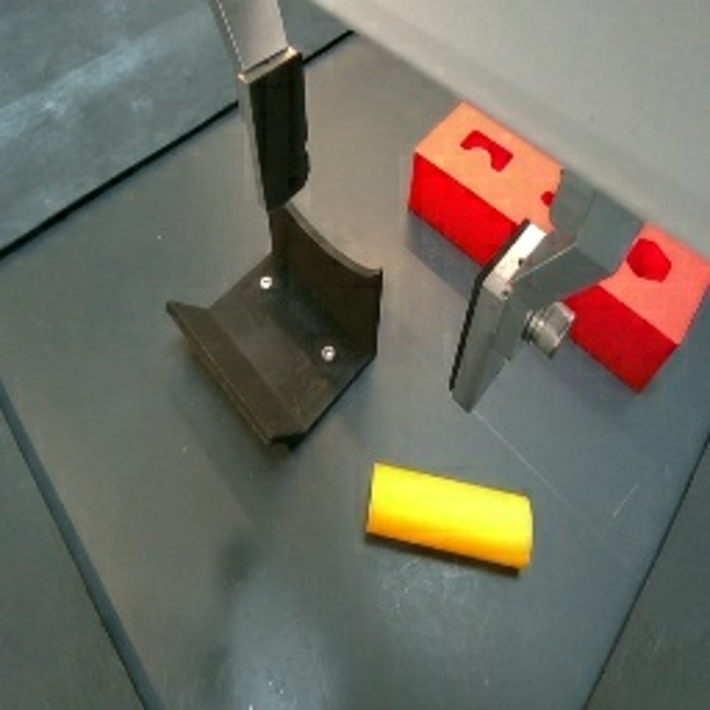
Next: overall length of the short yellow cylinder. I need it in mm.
Best guess, 98 mm.
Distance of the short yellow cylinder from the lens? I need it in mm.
266 mm.
